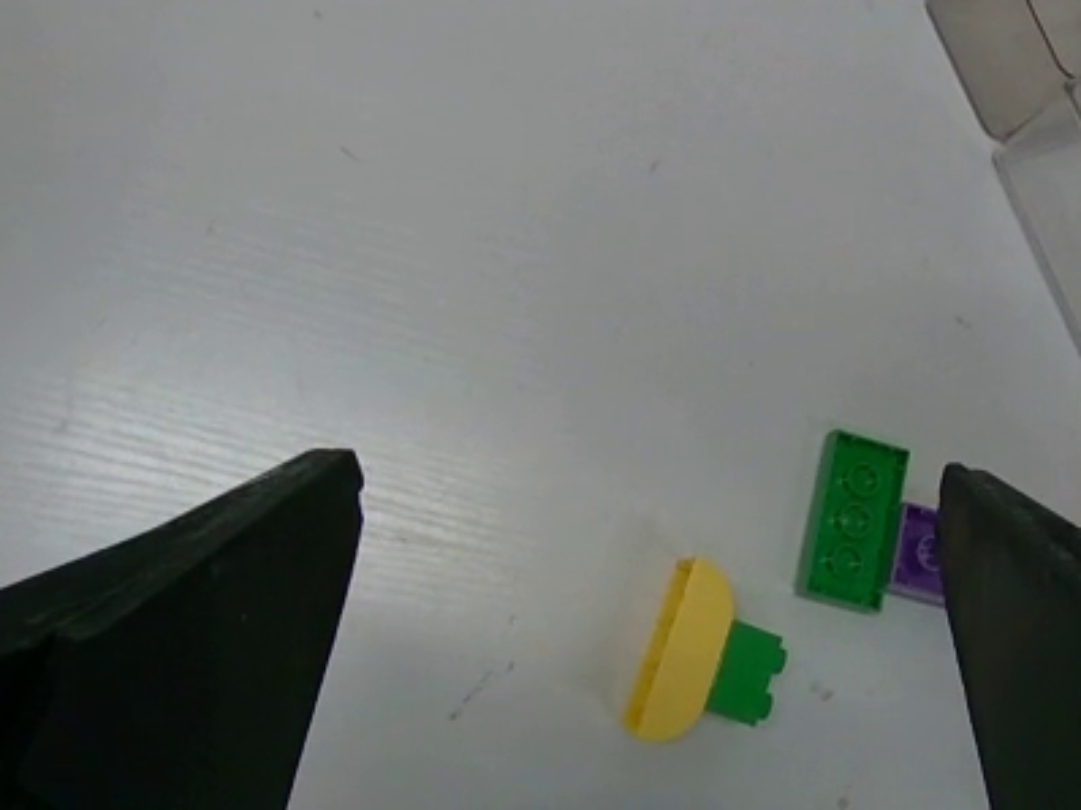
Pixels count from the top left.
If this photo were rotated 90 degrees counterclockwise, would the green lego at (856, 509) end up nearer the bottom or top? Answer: top
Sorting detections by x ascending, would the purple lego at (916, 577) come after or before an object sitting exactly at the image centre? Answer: after
